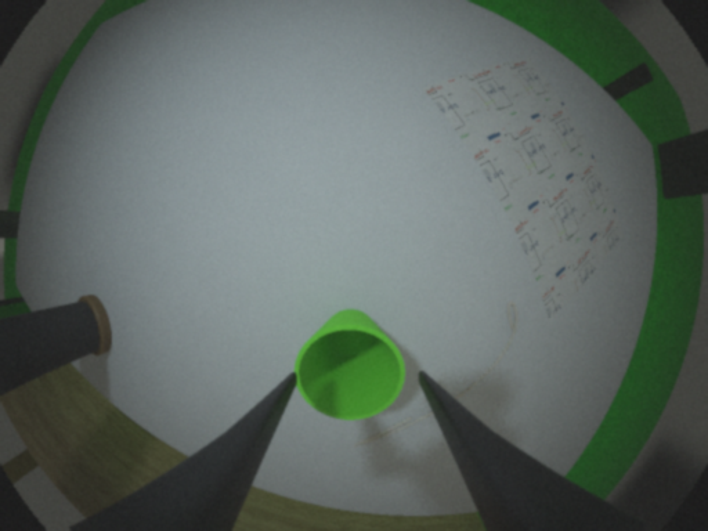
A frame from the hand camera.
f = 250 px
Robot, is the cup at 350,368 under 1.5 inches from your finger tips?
no
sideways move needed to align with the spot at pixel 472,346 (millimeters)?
117 millimeters to the right
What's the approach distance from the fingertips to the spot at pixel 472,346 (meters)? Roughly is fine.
roughly 0.10 meters
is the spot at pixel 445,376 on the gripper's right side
yes
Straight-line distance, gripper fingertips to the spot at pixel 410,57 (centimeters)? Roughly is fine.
roughly 31 centimeters
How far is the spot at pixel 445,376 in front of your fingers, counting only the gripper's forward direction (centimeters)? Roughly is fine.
roughly 10 centimeters
